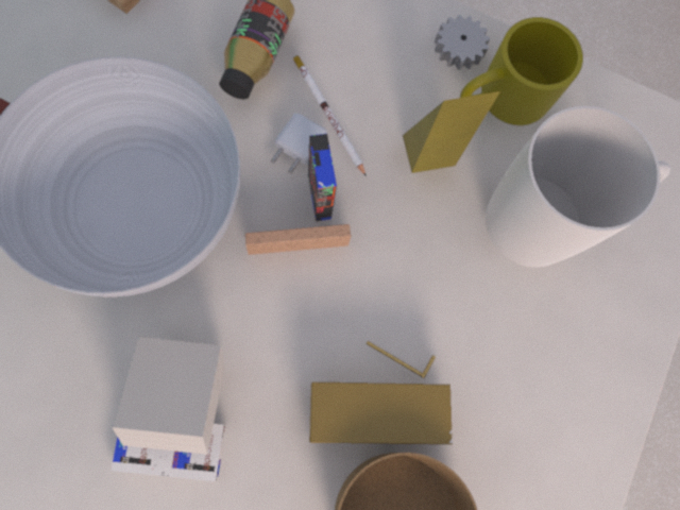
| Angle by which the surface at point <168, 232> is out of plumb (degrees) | 90° |
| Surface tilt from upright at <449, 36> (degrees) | 90° |
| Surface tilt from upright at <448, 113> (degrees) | 0° |
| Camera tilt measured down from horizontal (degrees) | 74° |
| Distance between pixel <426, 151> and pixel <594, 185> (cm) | 15 cm |
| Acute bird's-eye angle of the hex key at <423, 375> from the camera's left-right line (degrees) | 30° |
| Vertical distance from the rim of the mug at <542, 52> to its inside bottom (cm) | 6 cm |
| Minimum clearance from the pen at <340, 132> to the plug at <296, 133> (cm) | 1 cm |
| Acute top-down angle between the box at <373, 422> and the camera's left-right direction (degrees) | 1° |
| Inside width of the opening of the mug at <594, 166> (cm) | 9 cm |
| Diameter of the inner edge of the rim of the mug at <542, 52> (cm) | 6 cm |
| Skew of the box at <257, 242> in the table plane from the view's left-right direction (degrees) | 6° |
